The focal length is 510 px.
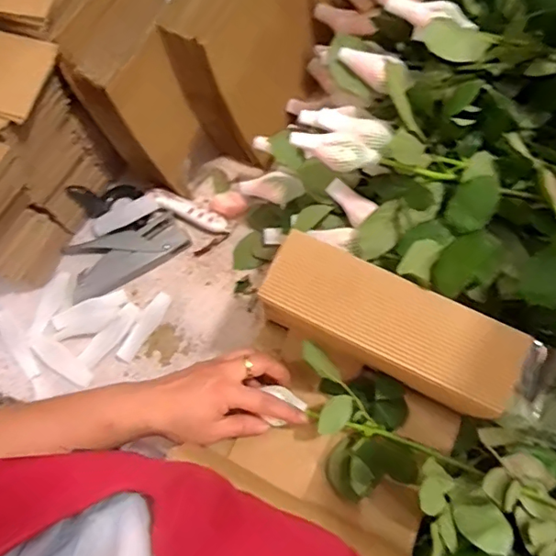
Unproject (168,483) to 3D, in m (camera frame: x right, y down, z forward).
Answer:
(-0.057, 0.107, 0.265)

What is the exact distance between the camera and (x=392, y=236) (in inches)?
18.79

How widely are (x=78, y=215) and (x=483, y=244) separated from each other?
1.505 feet

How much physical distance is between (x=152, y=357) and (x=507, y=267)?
0.395 metres

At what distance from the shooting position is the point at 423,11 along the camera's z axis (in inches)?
18.62

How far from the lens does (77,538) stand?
222mm

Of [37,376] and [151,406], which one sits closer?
[151,406]

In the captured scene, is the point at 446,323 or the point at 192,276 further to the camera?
the point at 192,276

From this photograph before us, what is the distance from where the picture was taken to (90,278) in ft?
2.002

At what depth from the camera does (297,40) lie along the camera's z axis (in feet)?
2.085

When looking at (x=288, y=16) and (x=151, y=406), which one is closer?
(x=151, y=406)

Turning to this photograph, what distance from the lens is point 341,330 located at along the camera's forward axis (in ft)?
1.370

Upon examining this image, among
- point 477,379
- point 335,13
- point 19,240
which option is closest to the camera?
point 477,379

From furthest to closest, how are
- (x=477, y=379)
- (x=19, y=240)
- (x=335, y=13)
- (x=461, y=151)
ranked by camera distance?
1. (x=335, y=13)
2. (x=19, y=240)
3. (x=461, y=151)
4. (x=477, y=379)

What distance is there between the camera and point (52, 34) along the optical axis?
0.461 m

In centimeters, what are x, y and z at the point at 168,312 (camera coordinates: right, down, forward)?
(-13.2, 4.1, 61.5)

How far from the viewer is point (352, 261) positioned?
415 mm

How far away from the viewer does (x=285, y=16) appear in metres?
0.592

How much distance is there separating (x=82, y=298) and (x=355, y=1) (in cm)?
48.6

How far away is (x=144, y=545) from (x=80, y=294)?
43.2cm

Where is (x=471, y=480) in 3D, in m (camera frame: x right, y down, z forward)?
(0.171, 0.179, 0.452)

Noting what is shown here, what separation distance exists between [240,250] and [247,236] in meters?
0.019

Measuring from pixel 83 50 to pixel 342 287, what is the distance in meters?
0.317
